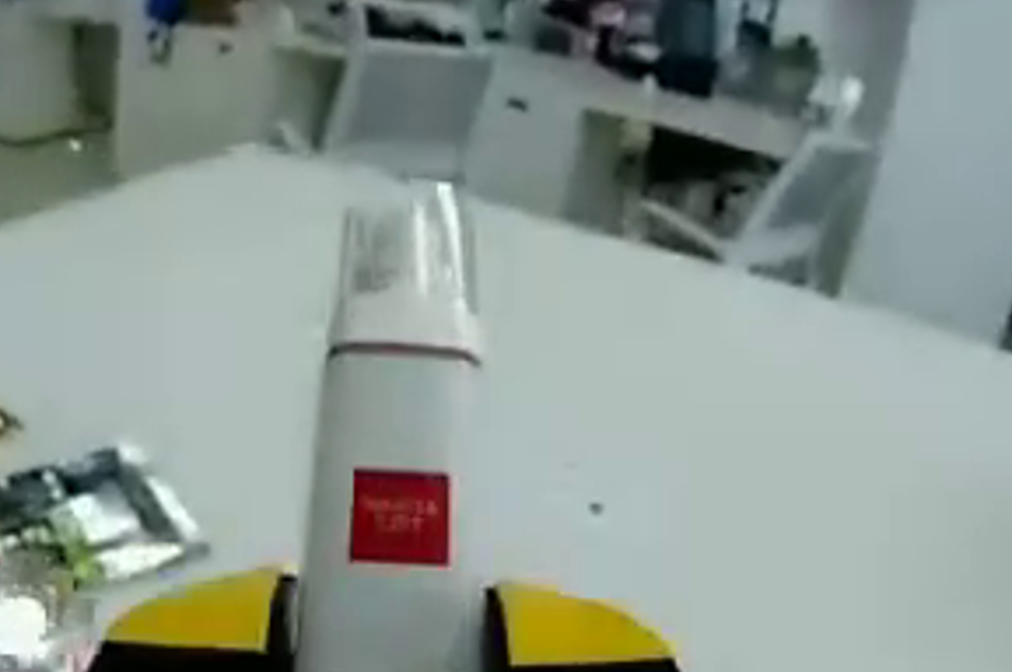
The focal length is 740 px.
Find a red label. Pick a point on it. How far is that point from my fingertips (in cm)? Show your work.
Where the fingertips would meet: at (459, 542), depth ≈ 12.8 cm
Red label: at (397, 502), depth ≈ 10.6 cm
Ahead = object depth - fingertip depth = 10.6 - 12.8 = -2.2 cm
Right of the fingertips ≈ -1.1 cm
Down from the fingertips ≈ -1.6 cm
Total distance = √(ahead² + right² + down²) = √((-2.2)² + (-1.1)² + (-1.6)²) = 2.9 cm
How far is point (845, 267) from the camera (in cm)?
240.6
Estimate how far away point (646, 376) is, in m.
0.650
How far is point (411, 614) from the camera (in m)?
0.095
